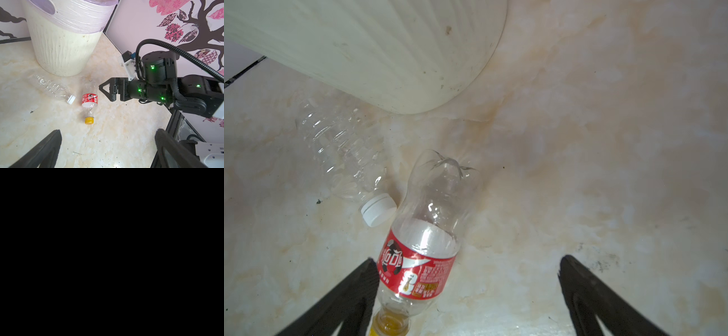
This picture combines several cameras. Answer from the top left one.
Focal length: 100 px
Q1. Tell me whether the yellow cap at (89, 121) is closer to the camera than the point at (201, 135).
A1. Yes

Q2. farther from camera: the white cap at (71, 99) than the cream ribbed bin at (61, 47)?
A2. Yes

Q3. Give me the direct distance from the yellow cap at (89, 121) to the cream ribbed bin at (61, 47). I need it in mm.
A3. About 237 mm

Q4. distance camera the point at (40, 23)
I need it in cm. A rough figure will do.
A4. About 23 cm

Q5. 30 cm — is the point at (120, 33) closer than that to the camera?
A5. No

